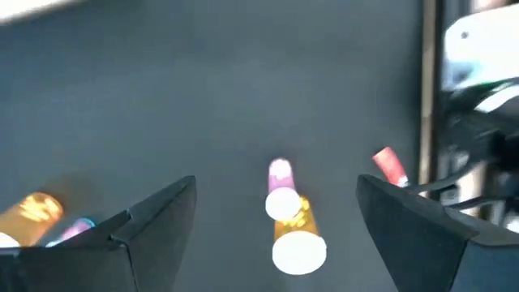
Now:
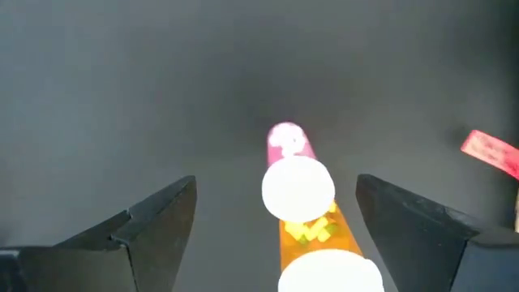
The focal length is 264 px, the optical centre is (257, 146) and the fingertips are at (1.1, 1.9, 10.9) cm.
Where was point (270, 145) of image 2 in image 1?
[270, 174]
